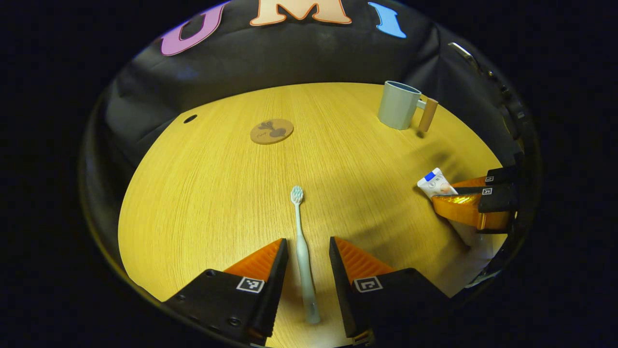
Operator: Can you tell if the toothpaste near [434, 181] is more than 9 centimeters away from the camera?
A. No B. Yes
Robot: B
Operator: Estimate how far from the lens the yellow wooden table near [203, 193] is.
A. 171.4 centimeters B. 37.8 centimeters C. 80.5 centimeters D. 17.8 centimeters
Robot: D
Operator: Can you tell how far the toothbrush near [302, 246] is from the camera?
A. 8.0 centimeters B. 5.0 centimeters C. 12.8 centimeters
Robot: C
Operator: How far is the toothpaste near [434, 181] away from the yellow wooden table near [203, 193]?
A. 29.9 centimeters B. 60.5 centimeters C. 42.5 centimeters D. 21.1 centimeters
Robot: A
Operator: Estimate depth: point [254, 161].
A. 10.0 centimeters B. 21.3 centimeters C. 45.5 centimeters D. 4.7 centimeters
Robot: B
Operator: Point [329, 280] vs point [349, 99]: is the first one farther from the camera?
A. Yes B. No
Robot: B
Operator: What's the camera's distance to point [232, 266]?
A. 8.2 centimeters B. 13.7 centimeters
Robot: A
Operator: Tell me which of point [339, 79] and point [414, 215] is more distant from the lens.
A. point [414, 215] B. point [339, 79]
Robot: B
